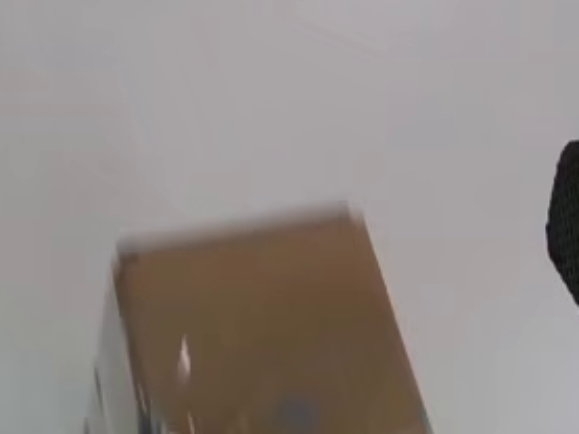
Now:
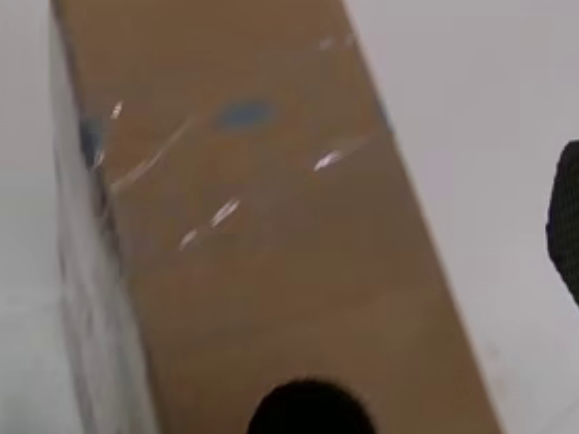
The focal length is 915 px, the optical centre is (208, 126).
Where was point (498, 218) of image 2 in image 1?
[508, 385]
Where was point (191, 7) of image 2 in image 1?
[243, 301]
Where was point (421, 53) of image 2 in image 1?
[435, 214]
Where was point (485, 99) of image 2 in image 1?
[497, 262]
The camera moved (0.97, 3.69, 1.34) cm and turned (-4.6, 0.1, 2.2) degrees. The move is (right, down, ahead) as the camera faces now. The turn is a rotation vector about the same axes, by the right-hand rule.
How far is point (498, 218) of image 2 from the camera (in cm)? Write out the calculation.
In image 1: (508, 385)
Lens distortion: small
With the camera's turn undone = (508, 385) rotated by (4.6, -0.1, -2.2) degrees = (509, 296)
Shift in y = 296 − 218 = 78 px
Pixels from centre = 296 − 126 = 170 px
Depth = (focal length × move down − pixels from centre × move ahead) / shift = (915 × 3.69 − 170 × 1.34) / 78 = (3376.35 − 227.8) / 78 = 3148.55 / 78 = 40.4 cm
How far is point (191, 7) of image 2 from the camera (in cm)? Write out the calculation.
In image 1: (243, 301)
Lens distortion: small
With the camera's turn undone = (243, 301) rotated by (4.6, -0.1, -2.2) degrees = (246, 224)
Shift in y = 224 − 7 = 217 px
Pixels from centre = 224 − 126 = 98 px
Depth = (focal length × move down − pixels from centre × move ahead) / shift = (915 × 3.69 − 98 × 1.34) / 217 = (3376.35 − 131.32) / 217 = 3245.03 / 217 = 15.0 cm
